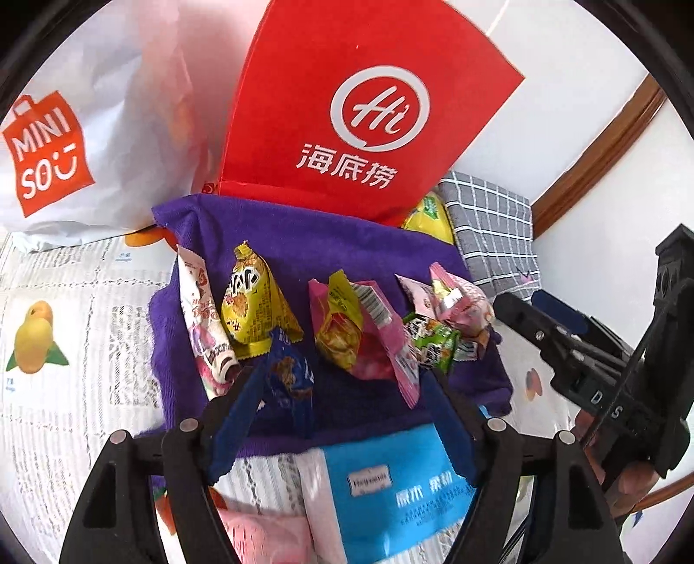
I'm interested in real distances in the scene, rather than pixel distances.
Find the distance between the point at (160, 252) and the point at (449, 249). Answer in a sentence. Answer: From the point at (160, 252) to the point at (449, 249) it is 0.338 m.
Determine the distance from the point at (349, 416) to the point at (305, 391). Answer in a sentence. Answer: The real-world distance between the point at (349, 416) and the point at (305, 391) is approximately 0.060 m.
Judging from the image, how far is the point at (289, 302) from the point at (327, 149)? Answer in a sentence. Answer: A string stretched from the point at (289, 302) to the point at (327, 149) would measure 0.138 m.
